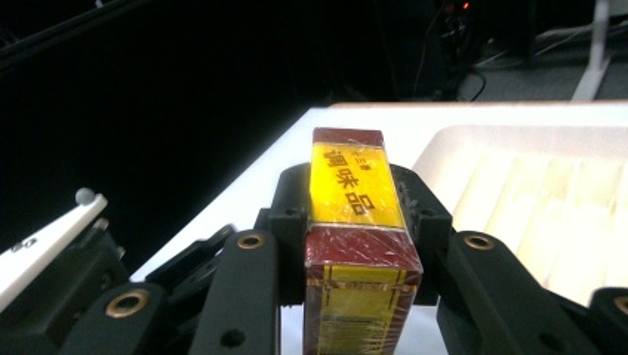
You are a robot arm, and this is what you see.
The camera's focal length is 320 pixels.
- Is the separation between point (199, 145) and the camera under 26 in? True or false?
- False.
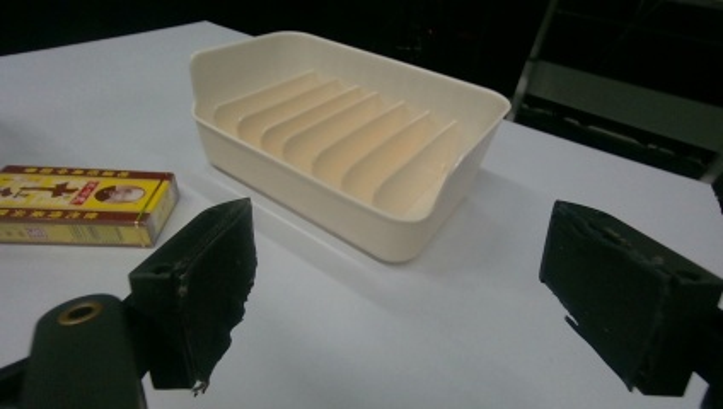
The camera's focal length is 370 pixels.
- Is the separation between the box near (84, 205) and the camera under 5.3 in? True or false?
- False.
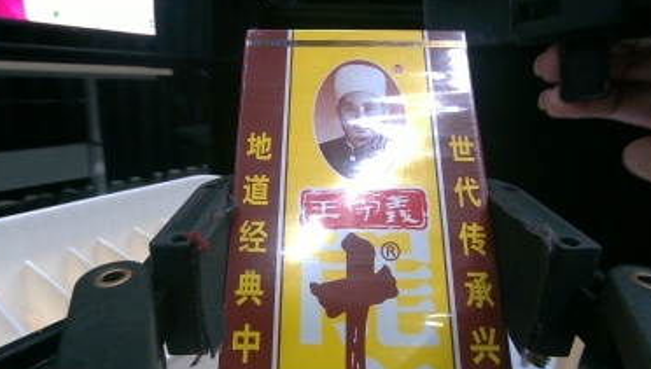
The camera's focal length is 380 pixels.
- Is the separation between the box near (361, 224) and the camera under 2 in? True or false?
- False.
